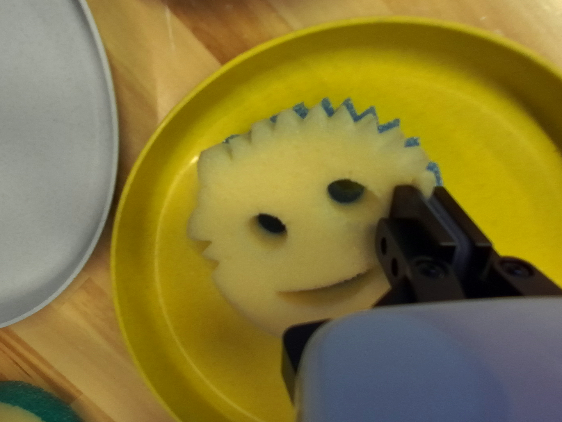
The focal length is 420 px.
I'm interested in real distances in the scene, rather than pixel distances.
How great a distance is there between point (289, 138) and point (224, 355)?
0.483ft

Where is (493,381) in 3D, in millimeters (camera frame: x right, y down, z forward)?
(33, 27, 67)

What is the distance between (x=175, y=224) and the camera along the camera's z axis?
0.223m

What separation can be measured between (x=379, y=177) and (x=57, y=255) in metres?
0.188

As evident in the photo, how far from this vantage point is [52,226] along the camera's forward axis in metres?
0.230

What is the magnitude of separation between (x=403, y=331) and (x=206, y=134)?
15.7 cm

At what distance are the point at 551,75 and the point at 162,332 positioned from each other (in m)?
0.226

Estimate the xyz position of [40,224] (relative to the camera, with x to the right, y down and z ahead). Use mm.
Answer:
(-138, 8, 230)

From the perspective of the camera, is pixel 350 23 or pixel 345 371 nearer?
pixel 345 371

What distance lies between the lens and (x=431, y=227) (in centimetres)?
12.8

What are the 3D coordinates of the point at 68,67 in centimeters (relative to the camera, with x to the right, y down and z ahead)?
(-10.6, -7.2, 20.4)

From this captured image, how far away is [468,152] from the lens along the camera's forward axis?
0.661 feet

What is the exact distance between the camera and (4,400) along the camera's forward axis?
250 millimetres

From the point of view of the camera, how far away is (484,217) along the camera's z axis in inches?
8.24

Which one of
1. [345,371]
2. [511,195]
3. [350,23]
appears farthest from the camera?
[511,195]

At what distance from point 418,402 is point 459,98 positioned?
164 mm

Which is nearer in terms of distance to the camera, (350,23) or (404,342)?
(404,342)

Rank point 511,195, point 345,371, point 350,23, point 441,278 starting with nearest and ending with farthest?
point 345,371, point 441,278, point 350,23, point 511,195

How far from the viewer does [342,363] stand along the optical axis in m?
0.071

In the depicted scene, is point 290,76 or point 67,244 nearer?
point 290,76

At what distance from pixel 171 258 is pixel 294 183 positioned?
0.337ft

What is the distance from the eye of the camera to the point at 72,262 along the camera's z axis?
0.223m

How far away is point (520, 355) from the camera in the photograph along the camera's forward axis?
0.235ft
